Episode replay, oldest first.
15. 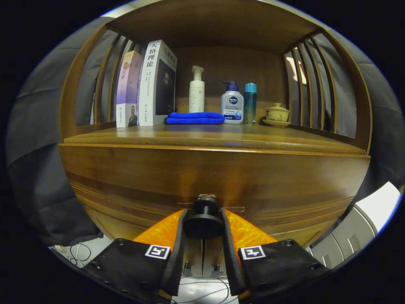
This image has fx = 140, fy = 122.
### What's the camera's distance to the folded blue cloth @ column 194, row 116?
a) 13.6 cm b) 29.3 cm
b)

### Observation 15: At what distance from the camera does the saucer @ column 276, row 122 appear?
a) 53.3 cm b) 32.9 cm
b)

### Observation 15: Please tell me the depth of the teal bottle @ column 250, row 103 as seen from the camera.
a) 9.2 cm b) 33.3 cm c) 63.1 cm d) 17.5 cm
b)

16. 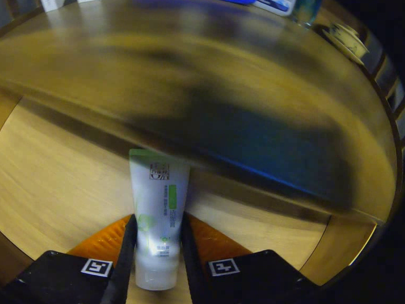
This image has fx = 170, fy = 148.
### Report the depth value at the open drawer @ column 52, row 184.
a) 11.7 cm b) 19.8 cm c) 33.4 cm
a)

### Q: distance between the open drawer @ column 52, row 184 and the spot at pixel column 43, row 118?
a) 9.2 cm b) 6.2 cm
a)

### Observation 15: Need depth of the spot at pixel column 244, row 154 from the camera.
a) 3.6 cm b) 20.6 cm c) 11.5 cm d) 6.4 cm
c)

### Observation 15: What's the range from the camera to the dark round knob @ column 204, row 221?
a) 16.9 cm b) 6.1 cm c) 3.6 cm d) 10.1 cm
d)

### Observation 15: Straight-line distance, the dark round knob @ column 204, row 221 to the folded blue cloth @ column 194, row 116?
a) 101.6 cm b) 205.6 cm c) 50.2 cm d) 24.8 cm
d)

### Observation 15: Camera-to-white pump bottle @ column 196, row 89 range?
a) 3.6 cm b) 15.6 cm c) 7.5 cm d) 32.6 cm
d)

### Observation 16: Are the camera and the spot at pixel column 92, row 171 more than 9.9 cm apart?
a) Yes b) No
a)

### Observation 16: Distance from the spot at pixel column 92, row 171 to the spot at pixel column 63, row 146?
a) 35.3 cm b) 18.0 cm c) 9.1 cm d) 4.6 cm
d)

